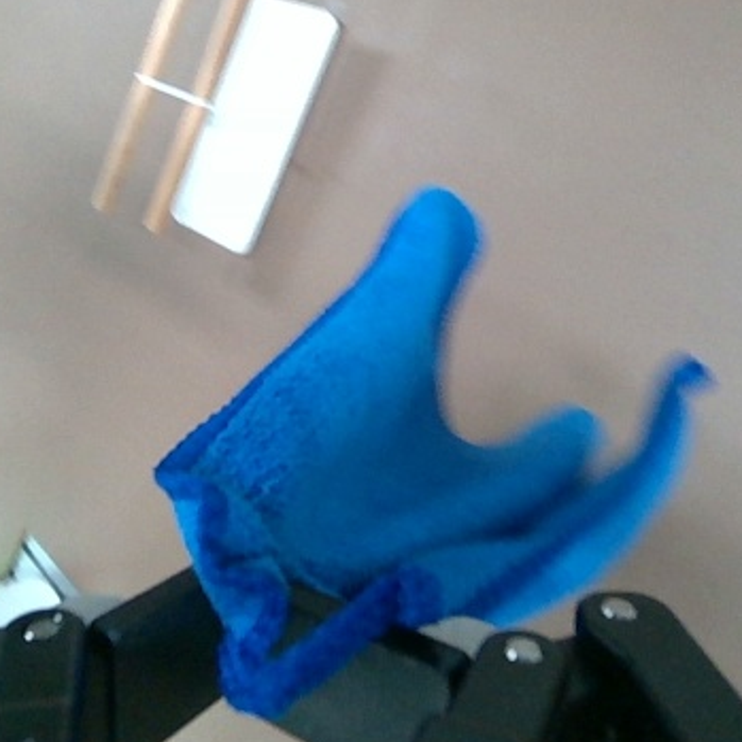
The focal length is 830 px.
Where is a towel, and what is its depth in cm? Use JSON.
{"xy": [334, 483], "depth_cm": 15.4}
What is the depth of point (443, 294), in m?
0.189
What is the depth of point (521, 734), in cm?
8.7
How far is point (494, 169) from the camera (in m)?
0.662
